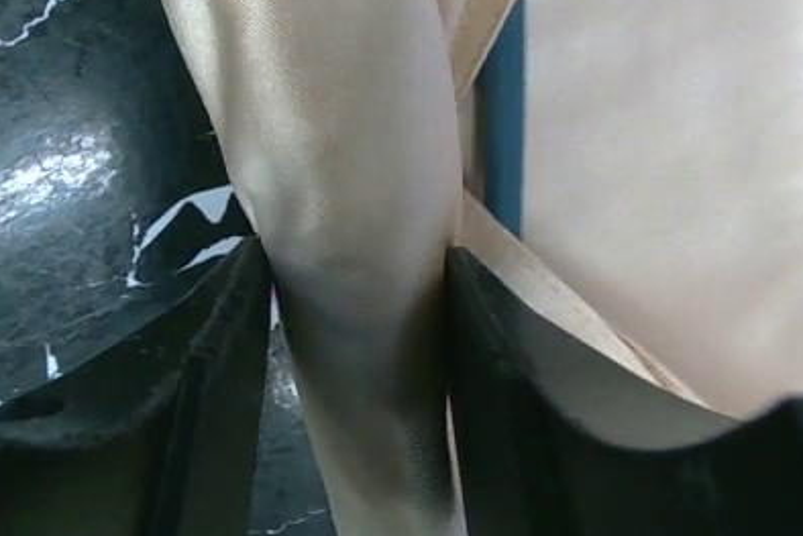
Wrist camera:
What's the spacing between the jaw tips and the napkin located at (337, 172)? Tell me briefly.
29 millimetres from the fingertips.

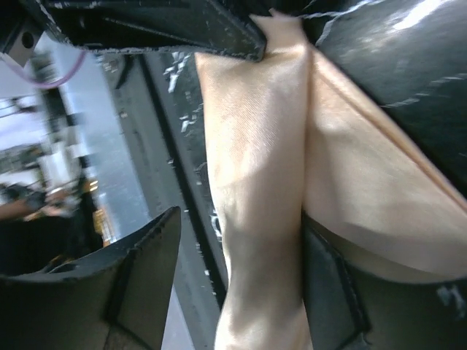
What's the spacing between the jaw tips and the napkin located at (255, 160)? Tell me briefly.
39 millimetres from the fingertips.

